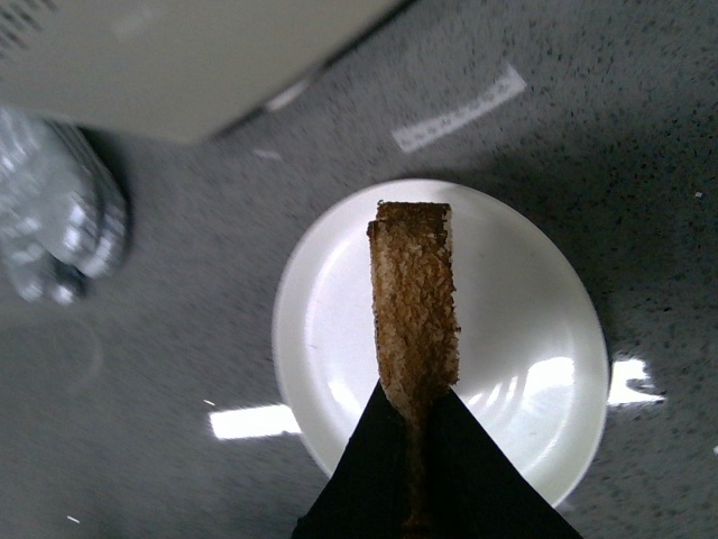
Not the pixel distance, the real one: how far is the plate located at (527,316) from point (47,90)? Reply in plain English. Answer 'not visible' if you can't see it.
Point (47,90) lies at a distance from the plate located at (527,316) of about 10.0 inches.
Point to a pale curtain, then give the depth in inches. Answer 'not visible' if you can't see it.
not visible
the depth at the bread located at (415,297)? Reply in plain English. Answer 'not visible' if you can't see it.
The bread located at (415,297) sits 3.3 inches from the camera.
